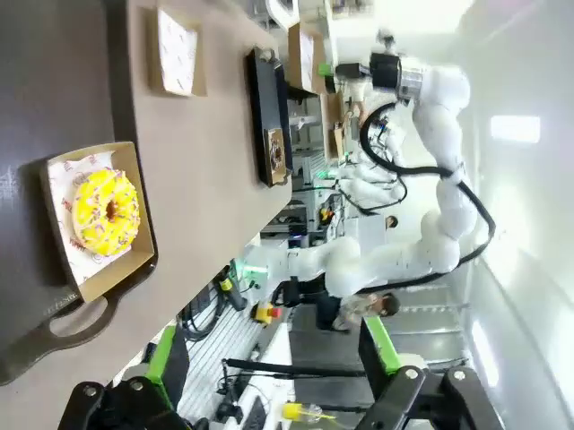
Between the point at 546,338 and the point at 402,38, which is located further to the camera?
the point at 402,38

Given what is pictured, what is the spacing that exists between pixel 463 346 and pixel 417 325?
68.8 centimetres

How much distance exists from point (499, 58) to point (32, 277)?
3335mm

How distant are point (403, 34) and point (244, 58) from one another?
3488 millimetres

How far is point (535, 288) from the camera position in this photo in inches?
74.27

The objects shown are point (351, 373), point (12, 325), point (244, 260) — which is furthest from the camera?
point (244, 260)

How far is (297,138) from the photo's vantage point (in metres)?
2.930

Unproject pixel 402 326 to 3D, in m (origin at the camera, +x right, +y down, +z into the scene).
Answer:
(1.583, 1.371, 3.907)

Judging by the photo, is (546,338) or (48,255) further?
(546,338)

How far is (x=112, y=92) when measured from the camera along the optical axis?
34.4cm

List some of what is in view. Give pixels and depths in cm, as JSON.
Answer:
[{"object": "yellow donut", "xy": [106, 212], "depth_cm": 32.9}]

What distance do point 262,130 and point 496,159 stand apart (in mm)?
2813

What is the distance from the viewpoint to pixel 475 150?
3.134m

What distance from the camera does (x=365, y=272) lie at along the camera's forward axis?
95.6cm

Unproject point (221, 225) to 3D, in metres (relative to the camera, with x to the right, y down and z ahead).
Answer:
(-0.124, 0.007, 0.666)

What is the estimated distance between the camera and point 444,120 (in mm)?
605

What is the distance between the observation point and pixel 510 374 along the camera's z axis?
6.789ft

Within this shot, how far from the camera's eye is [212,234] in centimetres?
62.5
